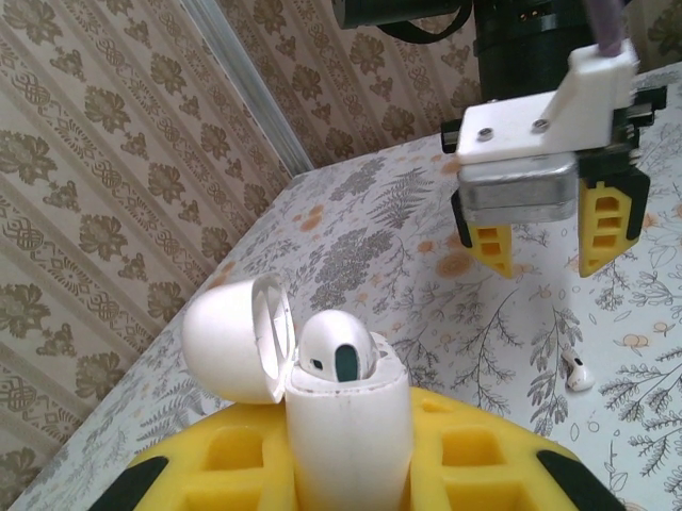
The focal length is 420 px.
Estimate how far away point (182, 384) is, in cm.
49.2
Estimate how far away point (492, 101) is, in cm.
21.6
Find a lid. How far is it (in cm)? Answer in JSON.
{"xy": [238, 327], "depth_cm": 6.9}
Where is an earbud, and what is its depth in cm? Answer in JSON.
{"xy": [581, 380], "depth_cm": 26.2}
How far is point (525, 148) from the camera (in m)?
0.151
